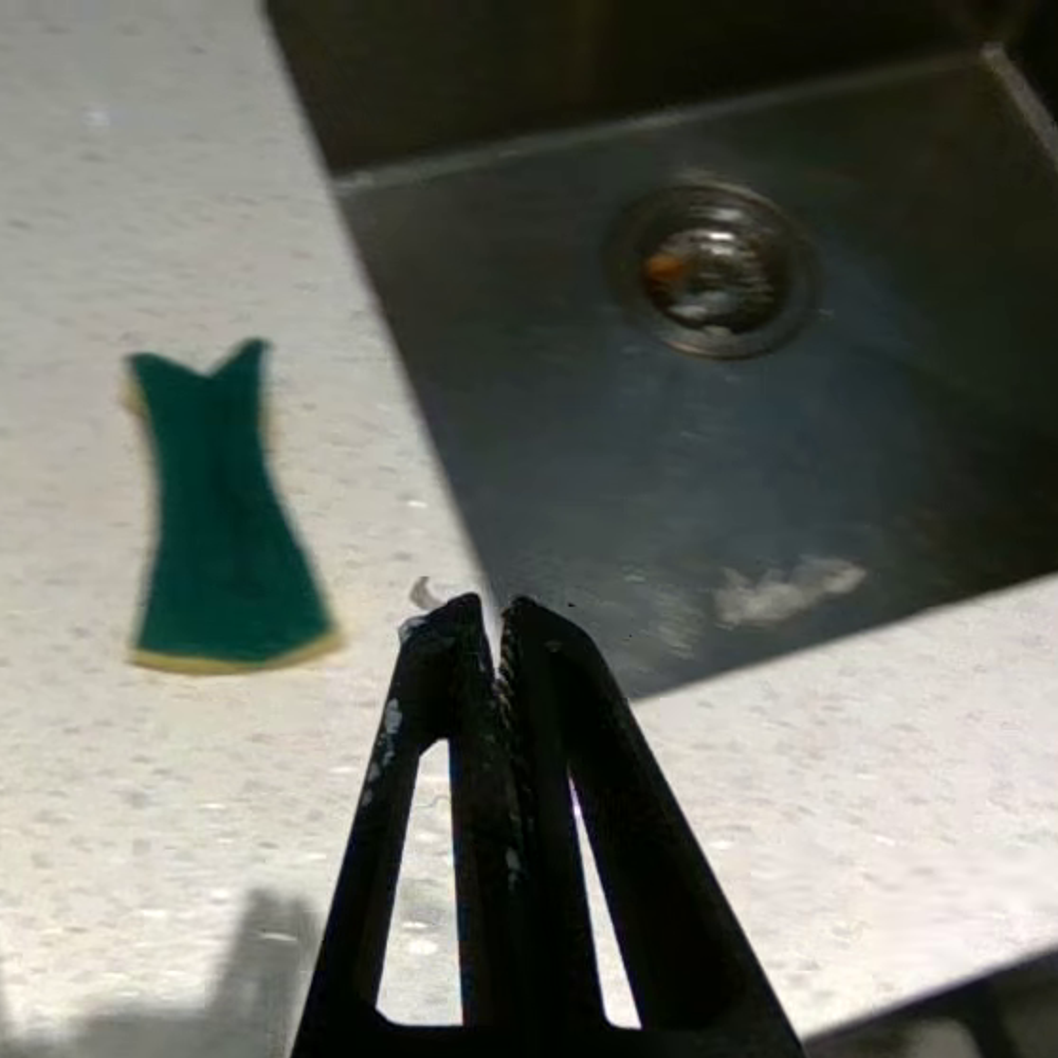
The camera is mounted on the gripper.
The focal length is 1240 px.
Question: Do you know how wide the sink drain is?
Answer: 0.118 m.

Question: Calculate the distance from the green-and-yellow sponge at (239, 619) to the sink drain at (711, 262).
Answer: 0.483 m.

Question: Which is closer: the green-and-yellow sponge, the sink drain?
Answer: The green-and-yellow sponge.

